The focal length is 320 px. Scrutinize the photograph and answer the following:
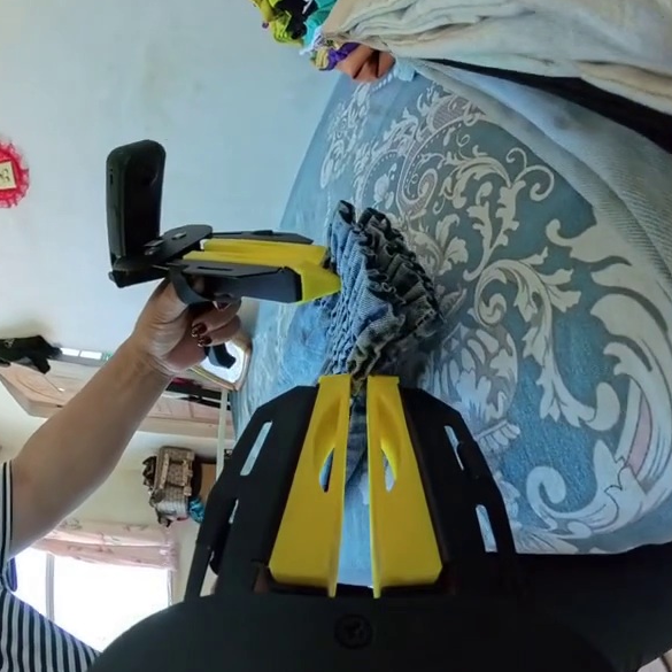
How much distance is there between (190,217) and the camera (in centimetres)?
110.8

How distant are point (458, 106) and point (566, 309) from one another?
22.9cm

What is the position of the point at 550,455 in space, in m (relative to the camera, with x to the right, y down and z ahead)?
(0.097, 0.051, 0.118)

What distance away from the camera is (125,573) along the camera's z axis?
8.193ft

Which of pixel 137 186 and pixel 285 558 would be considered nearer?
pixel 285 558

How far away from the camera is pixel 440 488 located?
0.070 m

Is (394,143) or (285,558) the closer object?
(285,558)

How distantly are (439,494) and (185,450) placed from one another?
3223 millimetres

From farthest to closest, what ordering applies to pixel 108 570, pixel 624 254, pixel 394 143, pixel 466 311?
1. pixel 108 570
2. pixel 394 143
3. pixel 466 311
4. pixel 624 254

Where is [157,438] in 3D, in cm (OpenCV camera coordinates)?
(-163.5, 87.3, 258.7)

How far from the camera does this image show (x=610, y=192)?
0.102 meters

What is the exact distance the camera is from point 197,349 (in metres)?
0.266

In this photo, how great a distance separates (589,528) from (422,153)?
0.336 metres

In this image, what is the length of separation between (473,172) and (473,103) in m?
0.079

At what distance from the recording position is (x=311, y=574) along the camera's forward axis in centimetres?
5.3

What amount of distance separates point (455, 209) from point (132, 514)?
4.084 meters

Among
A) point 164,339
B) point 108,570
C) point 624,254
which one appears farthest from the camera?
point 108,570

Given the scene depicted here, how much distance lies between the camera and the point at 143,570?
2596 millimetres

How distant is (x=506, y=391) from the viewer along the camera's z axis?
153mm

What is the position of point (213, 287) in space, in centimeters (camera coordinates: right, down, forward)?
(-7.8, -3.2, 19.7)

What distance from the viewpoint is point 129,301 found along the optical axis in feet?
4.465

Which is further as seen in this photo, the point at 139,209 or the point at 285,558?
the point at 139,209

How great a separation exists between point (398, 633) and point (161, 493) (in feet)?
10.265
